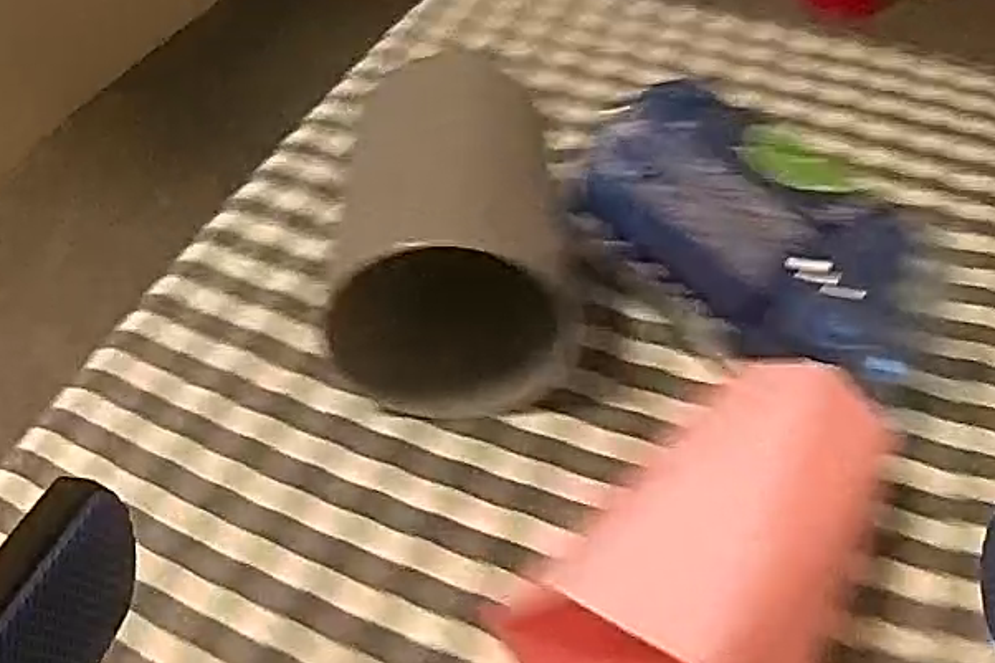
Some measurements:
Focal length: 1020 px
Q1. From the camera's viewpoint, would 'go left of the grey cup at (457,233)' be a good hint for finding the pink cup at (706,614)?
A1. No.

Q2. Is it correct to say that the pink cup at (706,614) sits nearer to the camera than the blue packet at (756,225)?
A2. Yes.

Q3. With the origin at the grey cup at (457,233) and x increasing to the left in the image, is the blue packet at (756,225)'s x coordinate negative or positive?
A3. Negative.

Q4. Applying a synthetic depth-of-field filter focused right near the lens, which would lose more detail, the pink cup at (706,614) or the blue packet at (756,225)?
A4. The blue packet.

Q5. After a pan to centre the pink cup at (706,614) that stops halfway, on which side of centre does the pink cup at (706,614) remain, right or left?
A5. Right.

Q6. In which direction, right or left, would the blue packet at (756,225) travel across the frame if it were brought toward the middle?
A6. Left.

